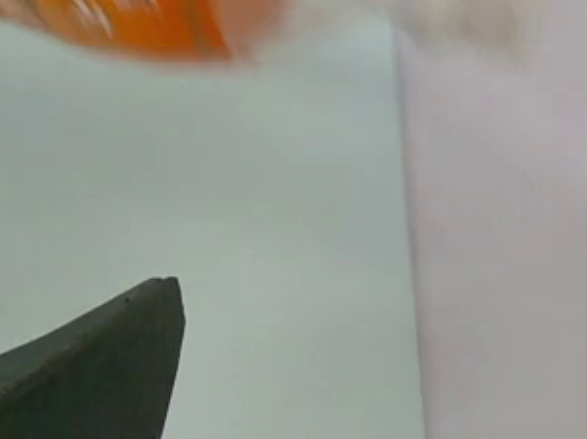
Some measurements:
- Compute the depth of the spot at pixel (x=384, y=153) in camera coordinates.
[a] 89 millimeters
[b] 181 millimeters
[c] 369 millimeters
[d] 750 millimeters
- d
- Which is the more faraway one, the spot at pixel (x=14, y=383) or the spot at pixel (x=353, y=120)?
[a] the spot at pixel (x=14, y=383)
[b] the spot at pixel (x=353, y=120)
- b
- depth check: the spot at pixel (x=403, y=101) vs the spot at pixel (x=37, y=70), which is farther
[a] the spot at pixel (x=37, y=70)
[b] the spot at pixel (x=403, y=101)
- b
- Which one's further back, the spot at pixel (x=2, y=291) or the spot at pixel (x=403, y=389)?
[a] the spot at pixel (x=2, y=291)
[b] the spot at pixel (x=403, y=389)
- b
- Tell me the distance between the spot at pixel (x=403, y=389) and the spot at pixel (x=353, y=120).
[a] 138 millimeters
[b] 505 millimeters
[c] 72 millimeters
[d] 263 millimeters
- d
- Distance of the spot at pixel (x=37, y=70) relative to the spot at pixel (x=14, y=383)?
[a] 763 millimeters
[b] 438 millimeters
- b
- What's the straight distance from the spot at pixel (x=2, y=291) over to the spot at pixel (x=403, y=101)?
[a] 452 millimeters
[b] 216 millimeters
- a
